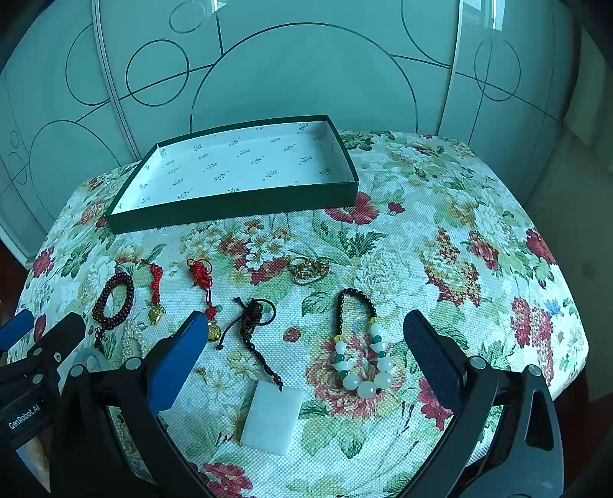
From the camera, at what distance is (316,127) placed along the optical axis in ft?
1.243

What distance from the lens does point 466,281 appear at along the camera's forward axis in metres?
0.198

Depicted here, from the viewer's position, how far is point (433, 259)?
0.216m

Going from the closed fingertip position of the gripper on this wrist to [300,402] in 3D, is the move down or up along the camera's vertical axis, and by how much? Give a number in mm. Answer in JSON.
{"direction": "down", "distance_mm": 71}

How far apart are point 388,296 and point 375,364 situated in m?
0.061

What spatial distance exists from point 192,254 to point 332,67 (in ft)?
1.295

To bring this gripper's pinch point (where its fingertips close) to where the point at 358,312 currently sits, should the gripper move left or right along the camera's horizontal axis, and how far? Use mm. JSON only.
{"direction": "right", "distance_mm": 41}

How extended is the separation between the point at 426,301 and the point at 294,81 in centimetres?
41.7

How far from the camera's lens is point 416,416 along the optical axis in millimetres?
127

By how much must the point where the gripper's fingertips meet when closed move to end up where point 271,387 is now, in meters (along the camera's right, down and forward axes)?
(-0.026, 0.063, 0.016)

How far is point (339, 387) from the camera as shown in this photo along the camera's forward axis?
148 millimetres

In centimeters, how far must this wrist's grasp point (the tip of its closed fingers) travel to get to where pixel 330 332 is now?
5.8

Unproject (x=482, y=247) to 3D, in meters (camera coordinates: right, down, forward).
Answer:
(0.208, 0.000, 0.224)

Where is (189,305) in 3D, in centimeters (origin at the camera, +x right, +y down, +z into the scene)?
(-10.7, 5.3, 19.2)

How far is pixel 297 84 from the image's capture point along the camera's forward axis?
36.6 centimetres

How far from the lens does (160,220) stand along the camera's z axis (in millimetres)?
248

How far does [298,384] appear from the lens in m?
0.151

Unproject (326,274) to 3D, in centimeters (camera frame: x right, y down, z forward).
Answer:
(1.7, 2.4, 20.9)

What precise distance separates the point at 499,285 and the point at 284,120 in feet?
1.317

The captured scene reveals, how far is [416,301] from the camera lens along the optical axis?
189 millimetres

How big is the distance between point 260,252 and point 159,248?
12.5cm

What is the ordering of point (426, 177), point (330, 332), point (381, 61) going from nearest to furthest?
1. point (330, 332)
2. point (426, 177)
3. point (381, 61)

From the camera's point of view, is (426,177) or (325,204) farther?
(426,177)

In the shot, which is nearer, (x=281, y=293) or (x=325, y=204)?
(x=281, y=293)

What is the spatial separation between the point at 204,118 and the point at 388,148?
14.26 inches

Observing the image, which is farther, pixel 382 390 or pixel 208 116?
pixel 208 116

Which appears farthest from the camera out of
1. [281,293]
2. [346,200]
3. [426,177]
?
[426,177]
